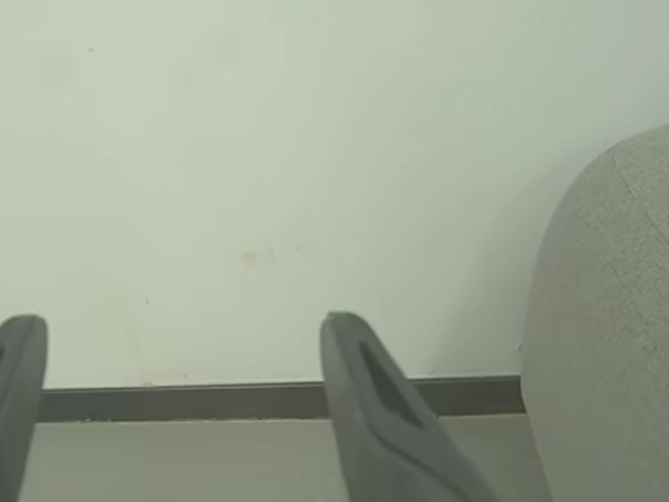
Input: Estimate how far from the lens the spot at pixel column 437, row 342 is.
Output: about 70.4 cm
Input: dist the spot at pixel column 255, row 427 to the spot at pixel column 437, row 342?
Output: about 22.6 cm
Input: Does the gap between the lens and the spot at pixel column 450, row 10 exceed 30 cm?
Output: yep
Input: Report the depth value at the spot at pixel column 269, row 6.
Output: about 54.5 cm
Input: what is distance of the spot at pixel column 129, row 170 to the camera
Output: about 61.8 cm
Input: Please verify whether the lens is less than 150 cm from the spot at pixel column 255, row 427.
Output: yep
